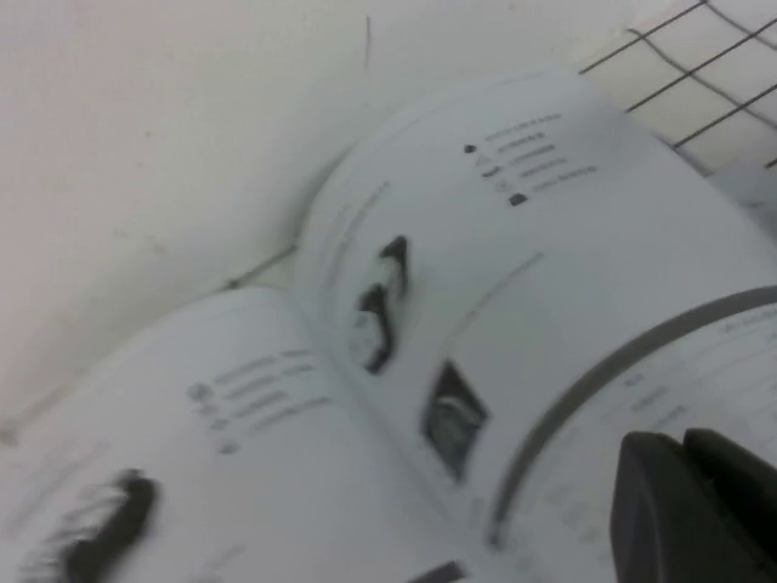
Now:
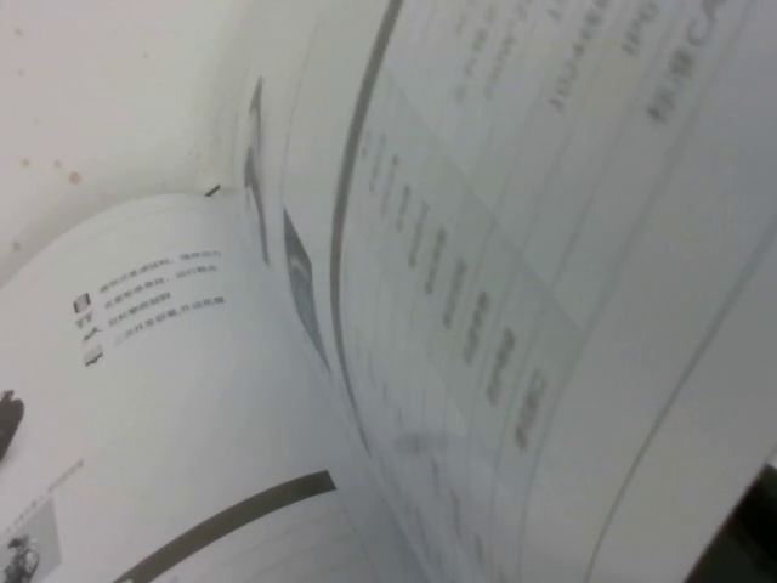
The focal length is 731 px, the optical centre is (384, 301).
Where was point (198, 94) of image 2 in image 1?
[302, 192]
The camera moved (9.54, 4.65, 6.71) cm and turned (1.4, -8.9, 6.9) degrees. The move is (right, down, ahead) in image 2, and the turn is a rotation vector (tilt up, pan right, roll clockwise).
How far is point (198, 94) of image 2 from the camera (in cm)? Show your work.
Match in image 1: (302, 192)
Lens distortion: small
With the camera's turn undone = (302, 192) rotated by (-1.4, 8.9, -6.9) degrees = (404, 215)
Shift in x = 404 − 198 = 206 px
Pixels from centre = 404 − 384 = 20 px
Depth = (focal length × move right − pixels from centre × move ahead) / shift = (731 × 9.54 − 20 × 6.71) / 206 = (6973.74 − 134.2) / 206 = 6839.54 / 206 = 33.2 cm
